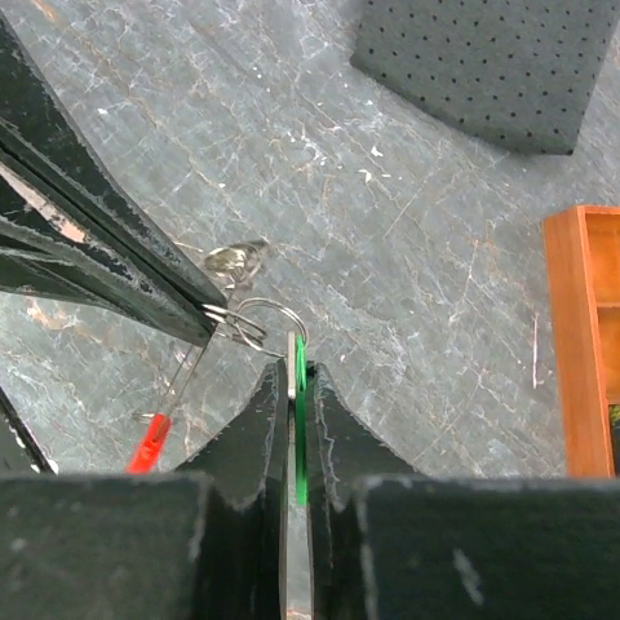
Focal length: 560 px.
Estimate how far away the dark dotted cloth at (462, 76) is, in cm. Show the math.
Actual size ≈ 20.8 cm
Edge pixels: (373, 76), (596, 76)
Size in pixels = 596 − 373 = 223 px
Depth = focal length × actual size ÷ size in pixels = 560 × 20.8 ÷ 223 = 52.2 cm
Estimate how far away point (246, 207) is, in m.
0.449
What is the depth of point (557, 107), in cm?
49.5
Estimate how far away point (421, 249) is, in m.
0.490
